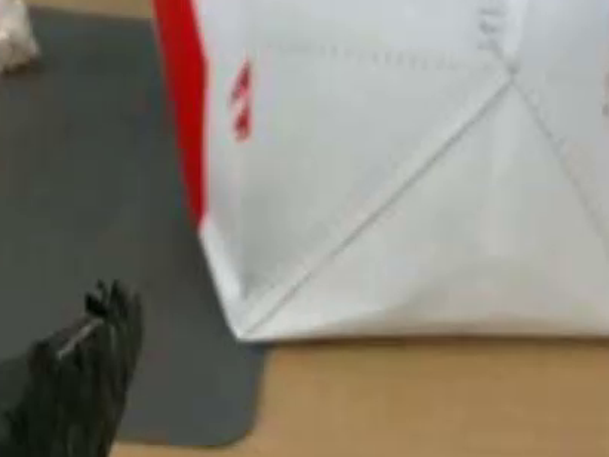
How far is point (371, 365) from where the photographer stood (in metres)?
0.30

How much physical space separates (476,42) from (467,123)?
23 mm

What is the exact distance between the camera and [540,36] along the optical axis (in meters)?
0.27

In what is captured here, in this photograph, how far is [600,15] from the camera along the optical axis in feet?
0.89

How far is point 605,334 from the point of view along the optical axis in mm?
314

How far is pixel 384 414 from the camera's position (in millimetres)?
281

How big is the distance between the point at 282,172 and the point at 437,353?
9.0cm

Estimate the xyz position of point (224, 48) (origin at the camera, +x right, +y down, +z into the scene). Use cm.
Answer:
(-2.9, -5.0, 28.5)

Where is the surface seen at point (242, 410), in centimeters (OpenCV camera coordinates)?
(-2.3, 5.3, 28.0)

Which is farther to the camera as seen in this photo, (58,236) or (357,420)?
(58,236)

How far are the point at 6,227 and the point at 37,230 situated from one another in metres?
0.01

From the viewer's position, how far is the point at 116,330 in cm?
12.6

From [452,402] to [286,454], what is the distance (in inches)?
2.79

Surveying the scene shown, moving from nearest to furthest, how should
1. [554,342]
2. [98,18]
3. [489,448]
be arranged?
[489,448] → [554,342] → [98,18]

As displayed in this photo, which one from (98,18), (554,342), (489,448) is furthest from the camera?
(98,18)

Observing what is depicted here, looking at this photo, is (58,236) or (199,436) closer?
(199,436)

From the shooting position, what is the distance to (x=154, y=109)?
486 mm

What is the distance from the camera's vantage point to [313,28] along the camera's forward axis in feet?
0.90

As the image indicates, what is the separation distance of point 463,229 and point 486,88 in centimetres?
4.4

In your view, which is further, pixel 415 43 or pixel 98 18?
pixel 98 18

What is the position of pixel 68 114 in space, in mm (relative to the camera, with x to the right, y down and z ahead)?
(-143, -51, 472)

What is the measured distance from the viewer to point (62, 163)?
0.42 metres

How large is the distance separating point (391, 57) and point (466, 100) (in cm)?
3.1
